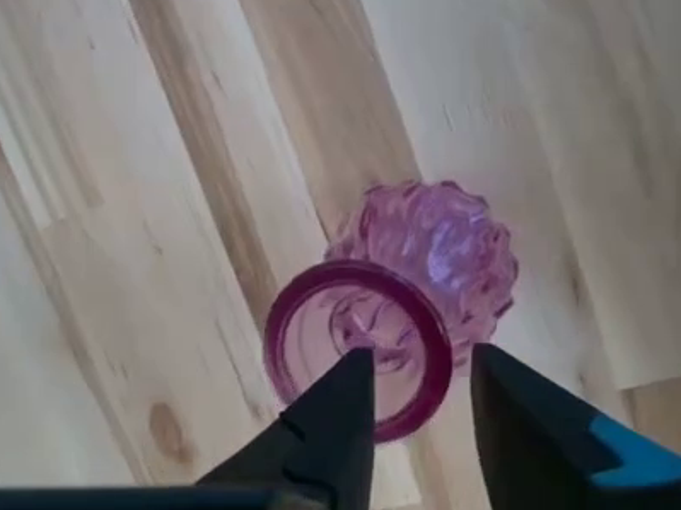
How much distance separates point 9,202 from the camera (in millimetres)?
265

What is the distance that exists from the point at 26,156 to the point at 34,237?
0.122ft

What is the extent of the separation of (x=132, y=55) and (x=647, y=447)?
23.3 cm

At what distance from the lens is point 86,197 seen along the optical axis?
0.826 ft

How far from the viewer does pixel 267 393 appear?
24.2 cm

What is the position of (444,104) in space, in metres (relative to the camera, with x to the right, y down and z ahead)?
(0.037, -0.054, 0.198)

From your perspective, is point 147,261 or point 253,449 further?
point 147,261

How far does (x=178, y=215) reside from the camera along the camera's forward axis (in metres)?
0.239

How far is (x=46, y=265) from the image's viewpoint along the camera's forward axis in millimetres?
265

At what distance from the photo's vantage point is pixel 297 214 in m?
0.223

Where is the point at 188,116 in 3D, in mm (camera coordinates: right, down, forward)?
(-61, -56, 230)

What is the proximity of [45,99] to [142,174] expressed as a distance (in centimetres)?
5.6

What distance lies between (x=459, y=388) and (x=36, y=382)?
0.688ft

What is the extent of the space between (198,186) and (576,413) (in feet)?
0.629

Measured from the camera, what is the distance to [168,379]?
10.12 inches

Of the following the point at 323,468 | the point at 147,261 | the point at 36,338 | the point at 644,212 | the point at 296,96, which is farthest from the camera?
the point at 36,338

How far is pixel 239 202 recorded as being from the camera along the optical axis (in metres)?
0.230

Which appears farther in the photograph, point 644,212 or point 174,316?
point 174,316

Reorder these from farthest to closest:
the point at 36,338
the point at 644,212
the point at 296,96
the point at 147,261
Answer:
the point at 36,338 → the point at 147,261 → the point at 296,96 → the point at 644,212

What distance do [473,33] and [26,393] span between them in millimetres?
268

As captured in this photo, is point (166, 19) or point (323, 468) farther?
point (166, 19)

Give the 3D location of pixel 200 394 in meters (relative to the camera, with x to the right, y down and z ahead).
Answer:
(-0.063, 0.064, 0.253)

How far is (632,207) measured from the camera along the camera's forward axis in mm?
185
